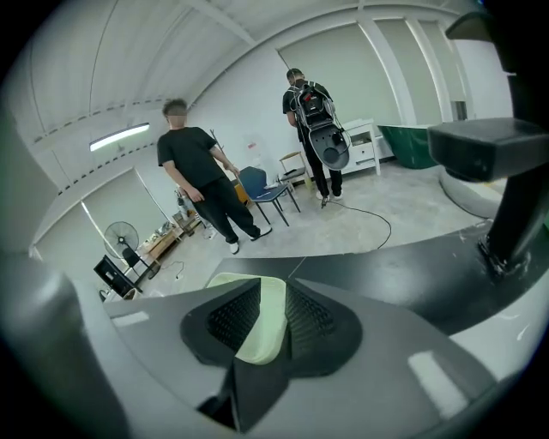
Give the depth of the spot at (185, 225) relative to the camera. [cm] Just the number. 329.0
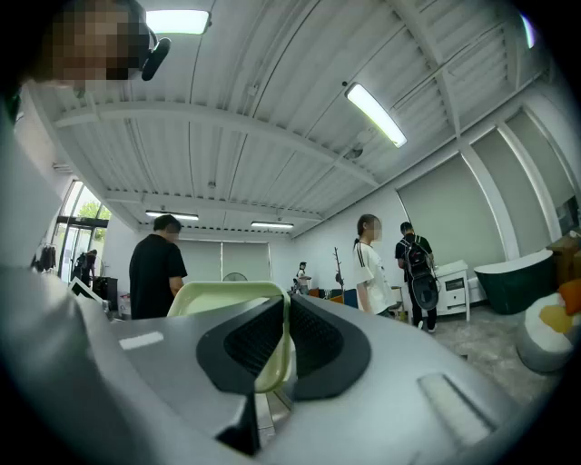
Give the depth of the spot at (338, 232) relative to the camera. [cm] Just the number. 369.7
